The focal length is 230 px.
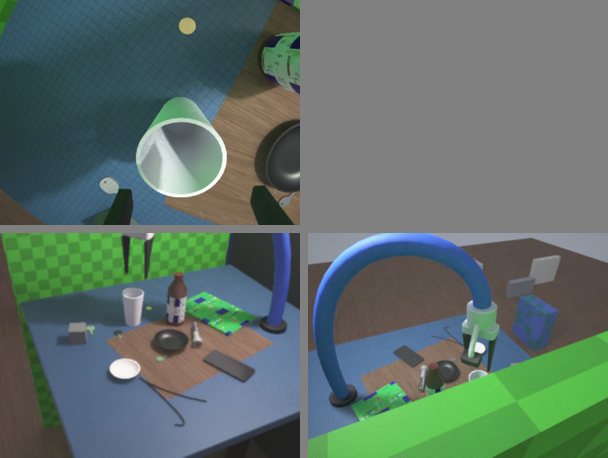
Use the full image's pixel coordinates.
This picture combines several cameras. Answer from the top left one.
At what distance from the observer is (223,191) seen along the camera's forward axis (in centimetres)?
30.0

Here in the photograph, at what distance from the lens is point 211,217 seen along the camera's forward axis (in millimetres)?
317

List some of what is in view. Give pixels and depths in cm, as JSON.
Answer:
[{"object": "cup", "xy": [181, 151], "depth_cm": 24.0}, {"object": "key", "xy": [109, 184], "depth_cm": 31.5}, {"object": "coin", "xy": [187, 26], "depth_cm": 24.2}, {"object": "bowl", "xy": [299, 157], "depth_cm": 26.7}]

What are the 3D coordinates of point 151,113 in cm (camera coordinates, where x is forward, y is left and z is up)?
(27.9, -0.3, -0.1)

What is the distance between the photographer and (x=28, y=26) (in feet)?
0.870

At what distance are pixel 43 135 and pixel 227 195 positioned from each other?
284 mm

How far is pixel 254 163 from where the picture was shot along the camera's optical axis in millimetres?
282

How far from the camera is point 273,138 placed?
269 mm

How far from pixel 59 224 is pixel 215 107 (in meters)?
0.342

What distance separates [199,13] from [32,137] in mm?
289

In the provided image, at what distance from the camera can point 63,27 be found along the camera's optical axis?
0.856ft

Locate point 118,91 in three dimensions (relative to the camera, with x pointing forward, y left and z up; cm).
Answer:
(27.6, 3.9, 2.6)

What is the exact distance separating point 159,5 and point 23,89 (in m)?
0.218

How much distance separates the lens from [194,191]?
177 millimetres

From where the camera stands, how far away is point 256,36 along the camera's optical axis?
23.6 centimetres
